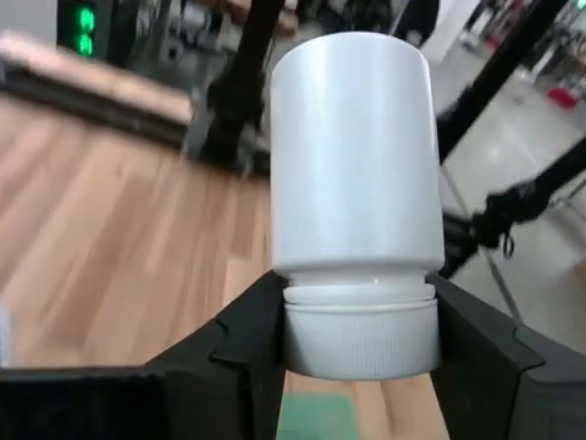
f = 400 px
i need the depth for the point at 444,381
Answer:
8.5 centimetres
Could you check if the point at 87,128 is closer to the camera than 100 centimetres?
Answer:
yes
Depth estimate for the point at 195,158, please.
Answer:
71.1 centimetres
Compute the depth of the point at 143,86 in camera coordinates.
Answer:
79.7 centimetres
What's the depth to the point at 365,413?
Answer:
47.3 centimetres
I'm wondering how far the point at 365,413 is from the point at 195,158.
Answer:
49.2 centimetres
